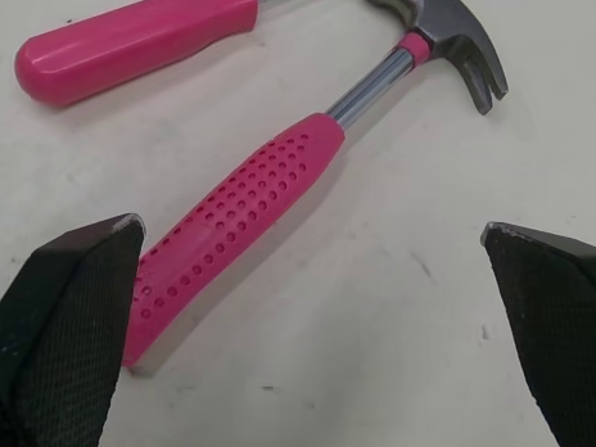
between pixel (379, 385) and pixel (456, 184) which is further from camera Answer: pixel (456, 184)
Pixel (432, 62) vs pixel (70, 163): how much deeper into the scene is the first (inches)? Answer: roughly 1.6 inches
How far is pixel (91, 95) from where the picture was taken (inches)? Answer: roughly 6.8 inches
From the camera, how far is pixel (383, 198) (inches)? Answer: roughly 7.0 inches
